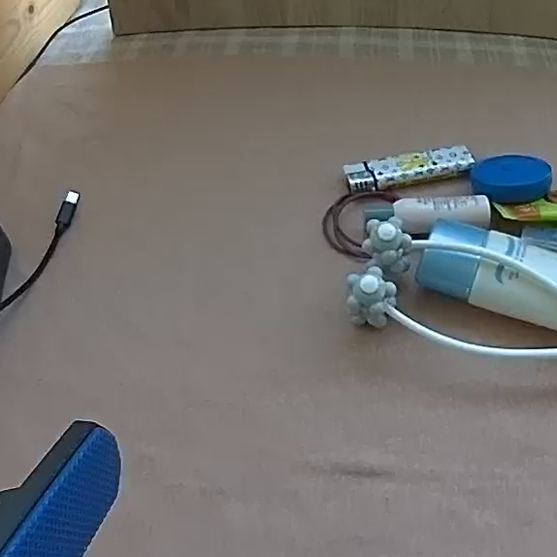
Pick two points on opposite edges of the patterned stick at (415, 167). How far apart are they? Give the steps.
Real size ≈ 8.4 cm
Edges: (344, 180), (474, 158)
Apparent size = √((474 − 344)² + (180 − 158)²) = 132 px
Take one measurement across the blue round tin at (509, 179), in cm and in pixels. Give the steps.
Real size ≈ 5.0 cm
Edges: (469, 179), (552, 179)
Apparent size = 552 − 469 = 83 px
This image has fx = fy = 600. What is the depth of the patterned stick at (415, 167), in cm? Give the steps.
Depth = focal length × real size / apparent size = 600 × 8.4 / 132 = 38.2 cm
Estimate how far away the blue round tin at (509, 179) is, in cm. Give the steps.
Depth = focal length × real size / apparent size = 600 × 5.0 / 83 = 36.1 cm
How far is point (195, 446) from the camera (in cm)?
26.6
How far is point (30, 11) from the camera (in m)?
0.480
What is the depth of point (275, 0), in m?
0.486
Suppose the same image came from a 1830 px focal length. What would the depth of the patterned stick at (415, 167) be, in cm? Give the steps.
Depth = focal length × real size / apparent size = 1830 × 8.4 / 132 = 116.5 cm
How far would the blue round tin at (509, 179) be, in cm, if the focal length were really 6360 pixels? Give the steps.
Depth = focal length × real size / apparent size = 6360 × 5.0 / 83 = 383.1 cm
